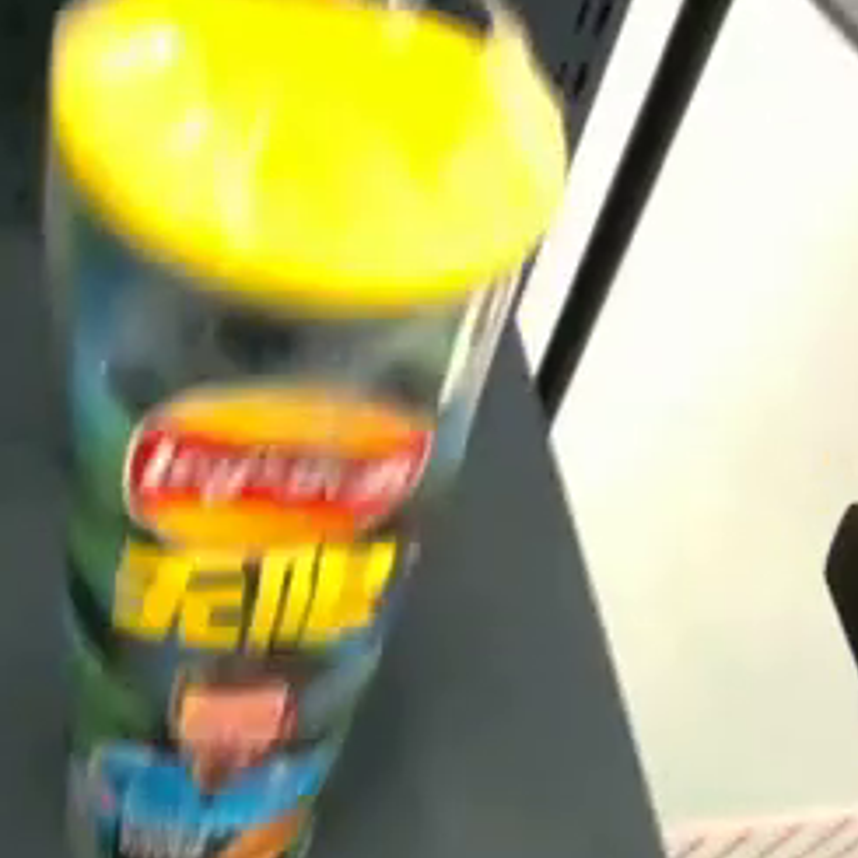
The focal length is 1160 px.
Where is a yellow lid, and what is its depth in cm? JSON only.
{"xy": [309, 134], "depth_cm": 12.4}
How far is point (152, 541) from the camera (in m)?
0.17
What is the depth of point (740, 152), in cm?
235.0
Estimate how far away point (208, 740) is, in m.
0.21
